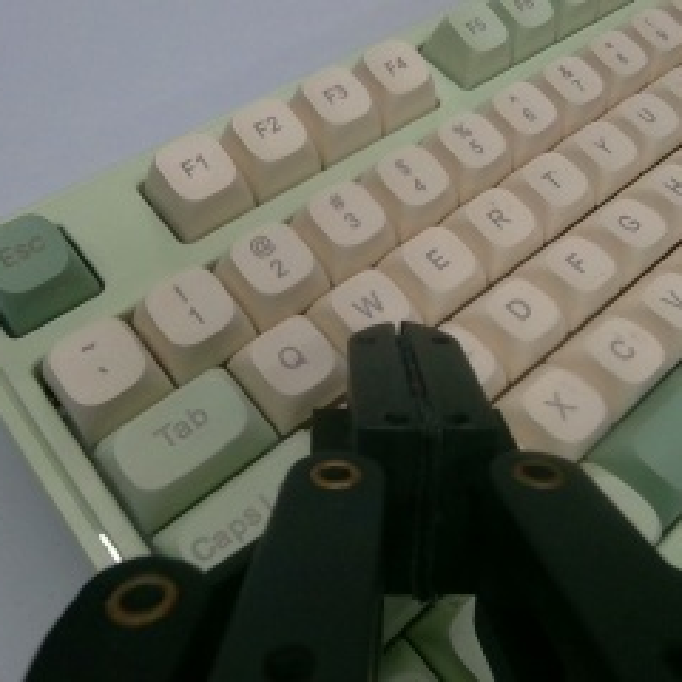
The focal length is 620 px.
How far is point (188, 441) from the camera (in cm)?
10.4
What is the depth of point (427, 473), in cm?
7.5
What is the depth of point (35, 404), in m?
0.11
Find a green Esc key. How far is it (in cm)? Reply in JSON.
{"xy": [32, 274], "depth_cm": 11.3}
